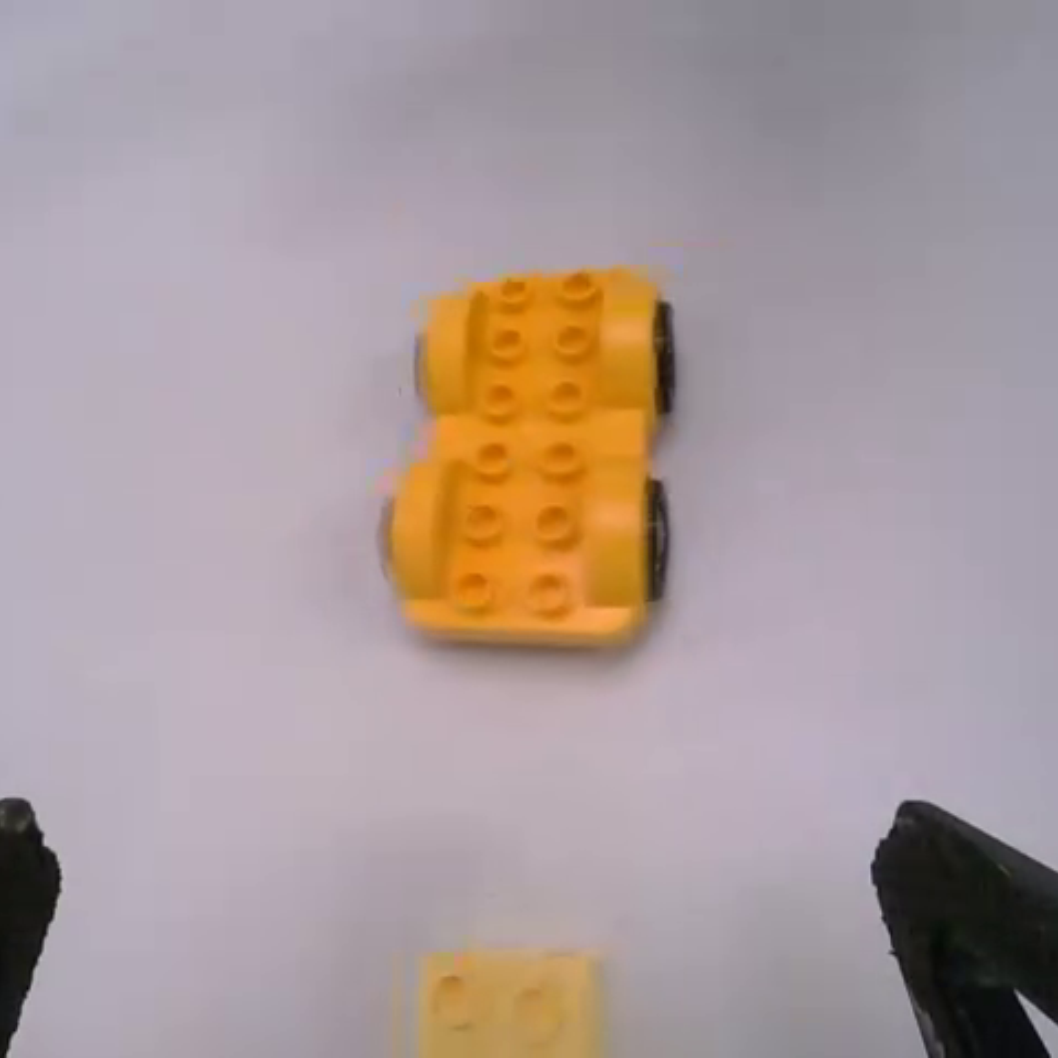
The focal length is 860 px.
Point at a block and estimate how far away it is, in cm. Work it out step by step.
Position in the image: (508, 1008)
Endpoints: (419, 1003), (602, 1003)
Apparent size = 602 - 419 = 183 px
Real size ≈ 3.3 cm
Distance from the camera = focal length × real size / apparent size = 860 × 3.3 / 183 = 15.5 cm
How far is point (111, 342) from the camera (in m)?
0.28
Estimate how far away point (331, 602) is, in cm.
22.0
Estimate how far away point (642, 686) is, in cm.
19.0
